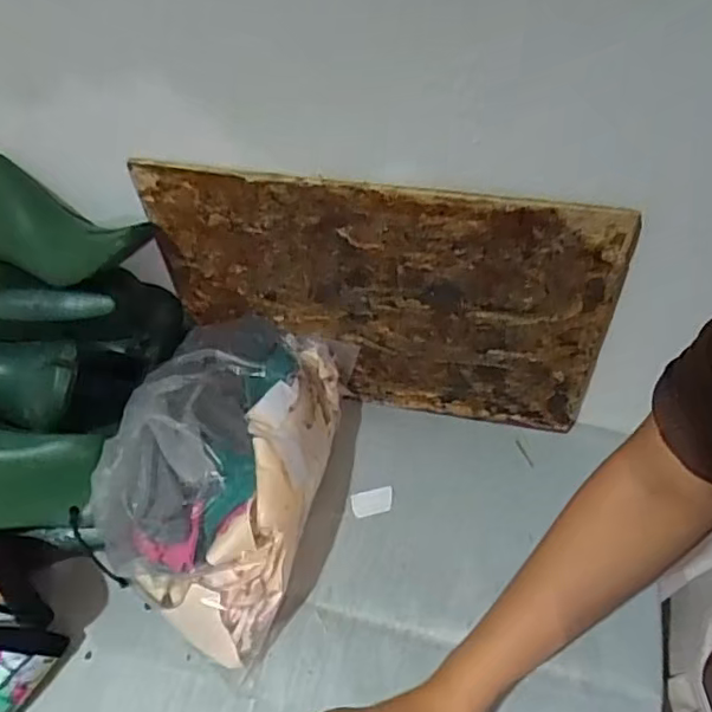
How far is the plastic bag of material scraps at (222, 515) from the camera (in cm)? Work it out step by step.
Edge pixels: (318, 338), (215, 663)
Actual span ≈ 28.5 cm
Apparent span = sqrt((318 - 215)^2 + (663 - 338)^2) = 341 px
Focal length ≈ 660 px
Distance from the camera = focal length * actual span / apparent span = 660 * 28.5 / 341 = 55.2 cm
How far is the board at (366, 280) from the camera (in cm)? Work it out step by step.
Edge pixels: (131, 180), (640, 232)
Actual span ≈ 44.2 cm
Apparent span = sqrt((640 - 131)^2 + (232 - 180)^2) = 512 px
Distance from the camera = focal length * actual span / apparent span = 660 * 44.2 / 512 = 57.0 cm
